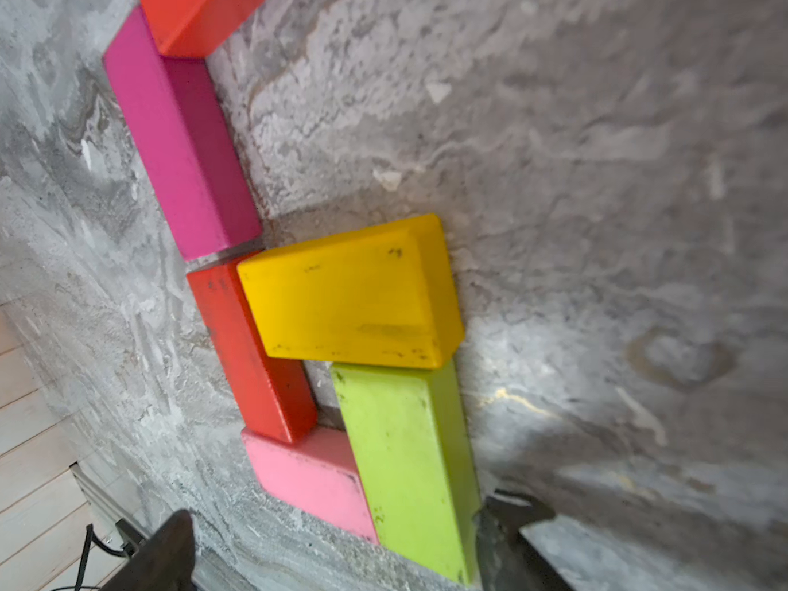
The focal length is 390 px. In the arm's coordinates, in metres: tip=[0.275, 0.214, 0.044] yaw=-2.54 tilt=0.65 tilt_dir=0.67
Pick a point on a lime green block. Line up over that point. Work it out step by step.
Lime green block: at (404, 462)
Spot straight below the gripper: (385, 474)
Offset right in the picture ≈ 0.006 m
Offset up in the picture ≈ 0.008 m
Picture right, in the arm's axes = (cos(yaw), sin(yaw)) = (cos(-2.54), sin(-2.54)) = (-0.824, -0.566)
Picture up, in the arm's axes = (-sin(yaw), cos(yaw)) = (0.566, -0.824)
Move = offset right × picture right + offset up × picture up = 0.006 × (-0.824, -0.566) + 0.008 × (0.566, -0.824) = (0.000, -0.010) m
Goal = tip + move = (0.275, 0.214) + (0.000, -0.010) = (0.275, 0.204) m
Length of the move = √(0.000² + (-0.010)²) = 0.010 m
Lined up already (within 0.02 m)? 0.010 < 0.02, so yes
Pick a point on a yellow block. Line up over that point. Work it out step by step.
Yellow block: at (353, 296)
Spot straight below the gripper: (385, 474)
Offset right in the picture ≈ -0.012 m
Offset up in the picture ≈ 0.050 m
Picture right, in the arm's axes = (cos(yaw), sin(yaw)) = (cos(-2.54), sin(-2.54)) = (-0.824, -0.566)
Picture up, in the arm's axes = (-sin(yaw), cos(yaw)) = (0.566, -0.824)
Move = offset right × picture right + offset up × picture up = -0.012 × (-0.824, -0.566) + 0.050 × (0.566, -0.824) = (0.038, -0.034) m
Goal = tip + move = (0.275, 0.214) + (0.038, -0.034) = (0.313, 0.180) m
Length of the move = √(0.038² + (-0.034)²) = 0.051 m
Lined up already (within 0.02 m)? 0.051 ≥ 0.02, so no
